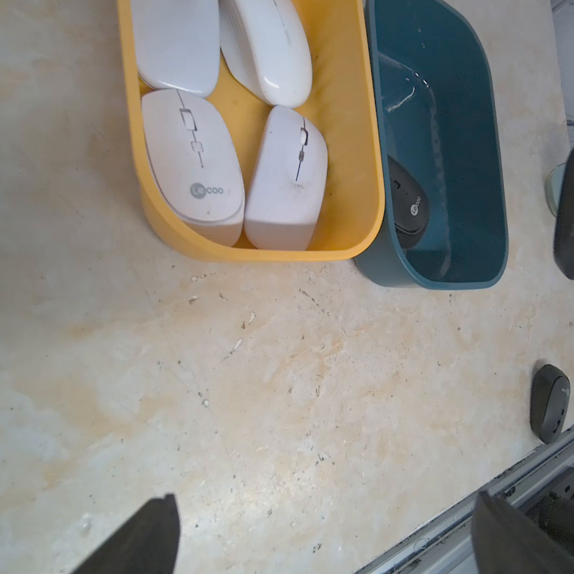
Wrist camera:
Prompt: Report the horizontal and vertical correction that brings the gripper in line with the yellow box @ <337, 107>.
Response: Adjust 1.8 centimetres to the right and 9.1 centimetres up.

Prompt: Is the white mouse @ <263, 41> to the gripper's left or to its right?
Response: Going by the photo, left.

Prompt: What's the distance to the white mouse @ <263, 41> from the camera position?
Response: That's 24.7 centimetres.

